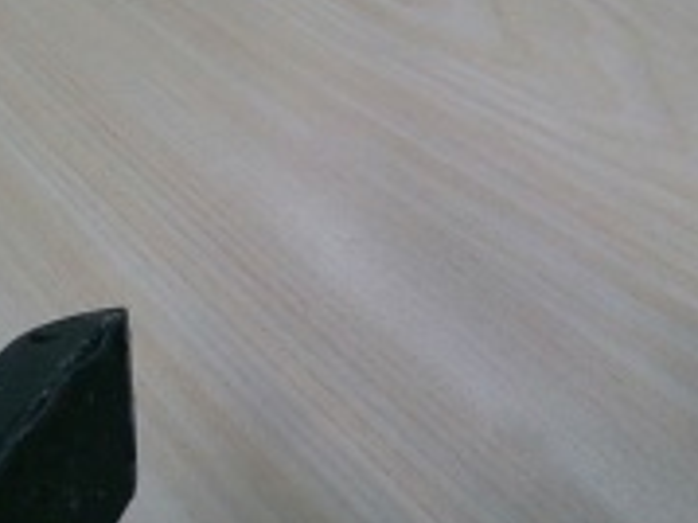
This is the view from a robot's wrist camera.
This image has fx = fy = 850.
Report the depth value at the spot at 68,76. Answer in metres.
0.196 metres
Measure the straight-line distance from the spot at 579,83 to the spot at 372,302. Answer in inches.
2.7 inches
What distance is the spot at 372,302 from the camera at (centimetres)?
15.1 centimetres
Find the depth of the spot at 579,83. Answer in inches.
7.0 inches
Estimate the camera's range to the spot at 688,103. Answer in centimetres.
17.2 centimetres
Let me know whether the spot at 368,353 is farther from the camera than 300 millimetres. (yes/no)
no
